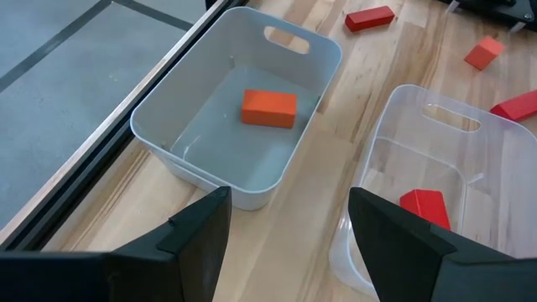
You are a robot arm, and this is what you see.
1. Where is the red block near x=424, y=205 vertically in the frame compared to the orange block near x=268, y=107, up or down?
a. down
b. up
a
2. From the camera's perspective, does the hand sit right or left of the red block near x=424, y=205?
a. right
b. left
b
3. Given that the orange block near x=268, y=107 won't move, must the red block near x=424, y=205 go left or right to reach it?
a. right
b. left
b
4. Is it true that advancing the gripper 8.9 inches would make its fingertips undershoot the red block near x=424, y=205?
a. Yes
b. No
b
